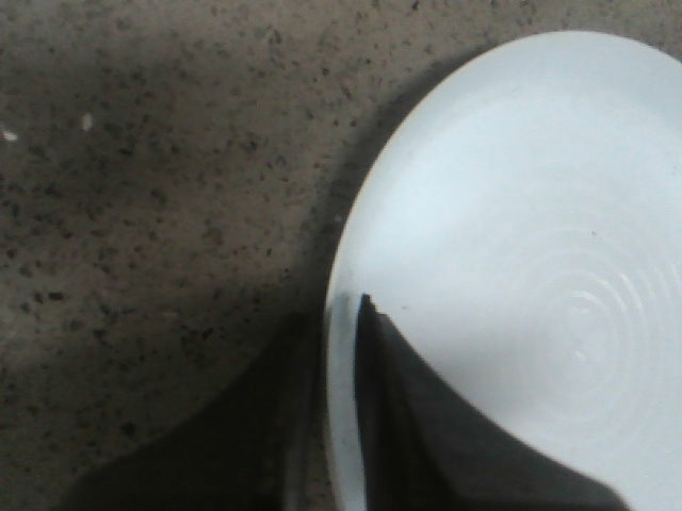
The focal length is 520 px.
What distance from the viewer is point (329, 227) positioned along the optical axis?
0.138m

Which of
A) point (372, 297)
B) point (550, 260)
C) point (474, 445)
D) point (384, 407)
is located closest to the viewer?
point (474, 445)

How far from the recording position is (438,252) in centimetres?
14.7

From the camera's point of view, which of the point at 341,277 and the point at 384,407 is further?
the point at 341,277

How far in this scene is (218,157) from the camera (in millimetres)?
130

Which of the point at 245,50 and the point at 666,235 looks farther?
the point at 666,235

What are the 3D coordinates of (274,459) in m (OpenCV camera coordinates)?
(-0.008, 0.028, 0.065)

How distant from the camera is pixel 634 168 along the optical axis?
0.568ft

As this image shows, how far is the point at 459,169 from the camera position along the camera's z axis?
5.92 inches

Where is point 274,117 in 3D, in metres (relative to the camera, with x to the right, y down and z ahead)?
(-0.018, -0.030, 0.136)

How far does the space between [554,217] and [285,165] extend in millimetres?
86

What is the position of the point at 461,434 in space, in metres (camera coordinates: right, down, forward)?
(0.017, 0.028, 0.073)

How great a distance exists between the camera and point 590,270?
166 mm

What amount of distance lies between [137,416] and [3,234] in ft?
0.158

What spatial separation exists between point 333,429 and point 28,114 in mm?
101

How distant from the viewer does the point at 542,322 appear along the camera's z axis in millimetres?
158

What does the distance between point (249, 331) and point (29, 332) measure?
0.046m

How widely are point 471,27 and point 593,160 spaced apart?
0.057 meters

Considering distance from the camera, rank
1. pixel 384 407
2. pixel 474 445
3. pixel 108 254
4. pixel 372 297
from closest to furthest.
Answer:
1. pixel 474 445
2. pixel 384 407
3. pixel 108 254
4. pixel 372 297

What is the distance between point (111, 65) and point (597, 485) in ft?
0.408

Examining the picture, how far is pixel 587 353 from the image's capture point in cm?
16.3

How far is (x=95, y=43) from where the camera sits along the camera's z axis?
0.401ft
